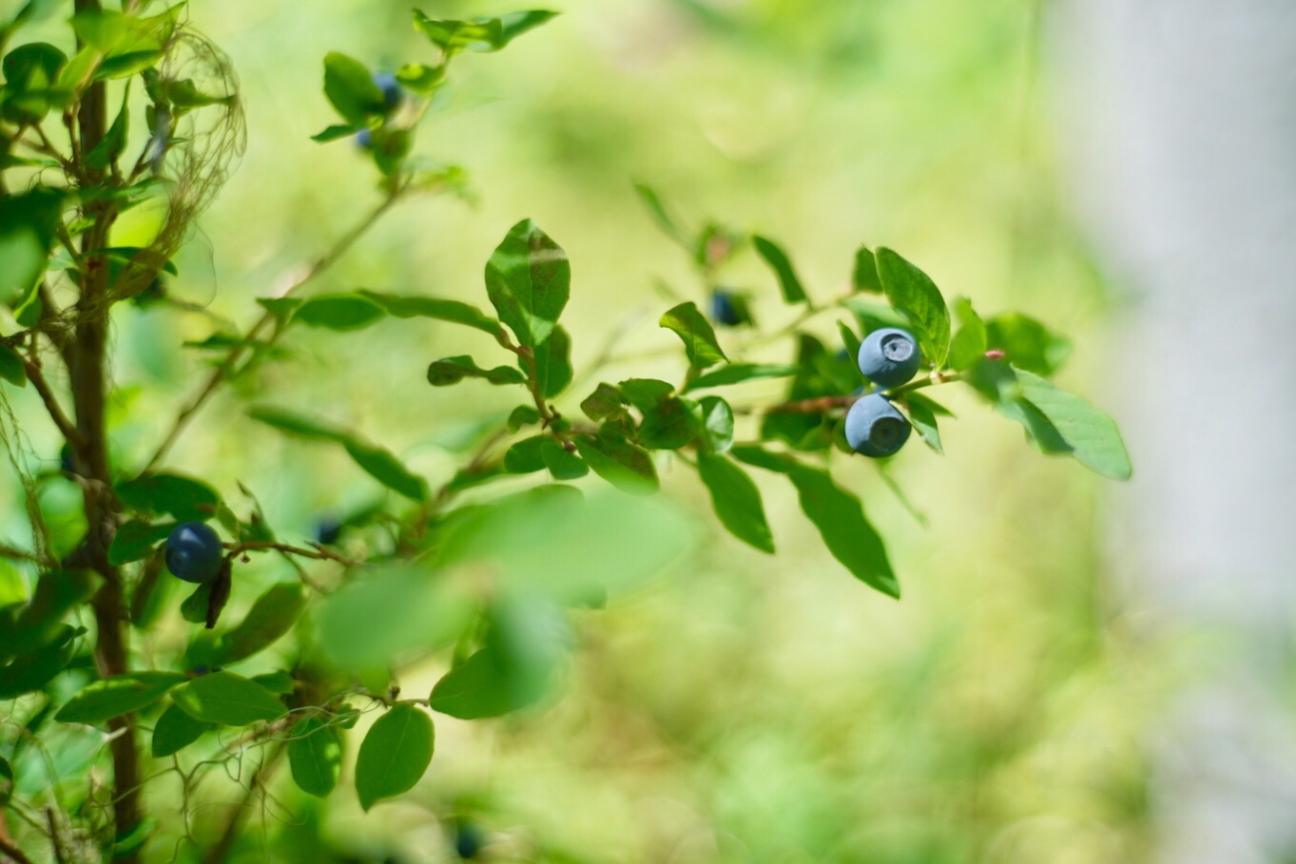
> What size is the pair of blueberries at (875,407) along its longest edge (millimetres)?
17 millimetres
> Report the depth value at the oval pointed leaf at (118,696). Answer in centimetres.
19.5 centimetres
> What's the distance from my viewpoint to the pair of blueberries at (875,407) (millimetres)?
198 millimetres
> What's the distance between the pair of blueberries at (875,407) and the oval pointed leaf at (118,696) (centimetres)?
10.5 centimetres
